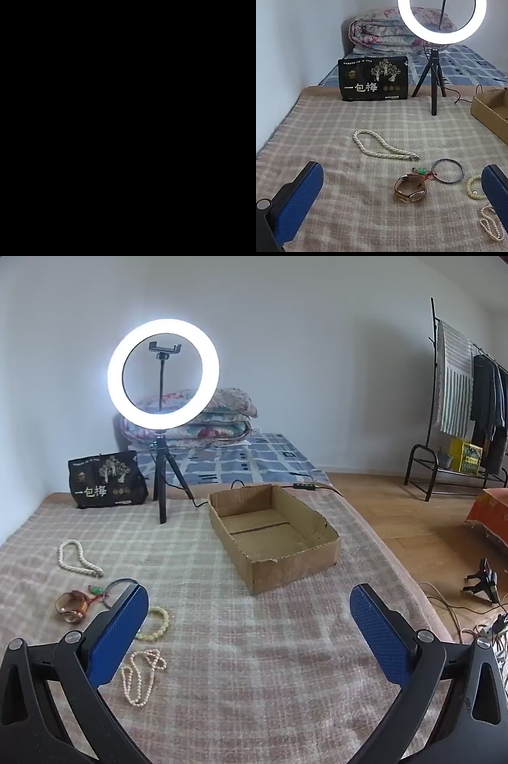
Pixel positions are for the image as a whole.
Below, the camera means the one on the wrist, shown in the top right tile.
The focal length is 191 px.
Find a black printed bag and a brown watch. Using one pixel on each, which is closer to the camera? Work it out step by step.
Black printed bag: pixel (373, 79), depth: about 62.7 cm
Brown watch: pixel (410, 188), depth: about 34.7 cm
Comparison: 34.7 < 62.7
Closer to the camera: brown watch
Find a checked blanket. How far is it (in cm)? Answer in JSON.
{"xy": [369, 239], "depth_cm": 25.4}
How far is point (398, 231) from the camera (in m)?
0.270
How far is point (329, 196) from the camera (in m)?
0.320
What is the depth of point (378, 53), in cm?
126.3
